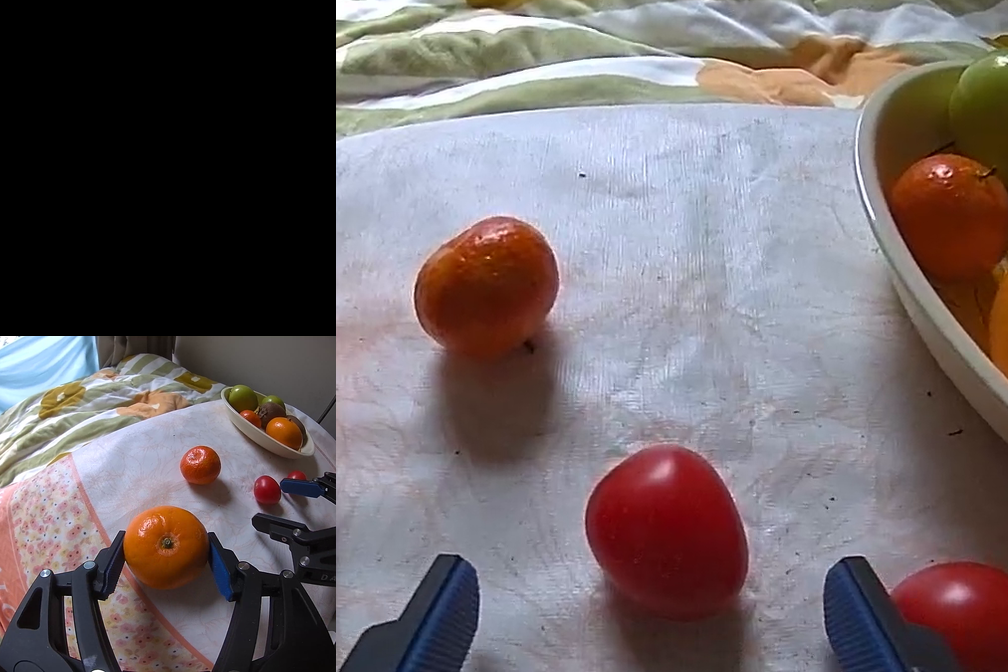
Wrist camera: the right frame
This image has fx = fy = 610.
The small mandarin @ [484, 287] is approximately 0.037 m in width.
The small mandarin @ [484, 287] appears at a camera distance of 0.140 m.
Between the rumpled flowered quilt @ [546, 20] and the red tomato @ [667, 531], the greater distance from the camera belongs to the rumpled flowered quilt.
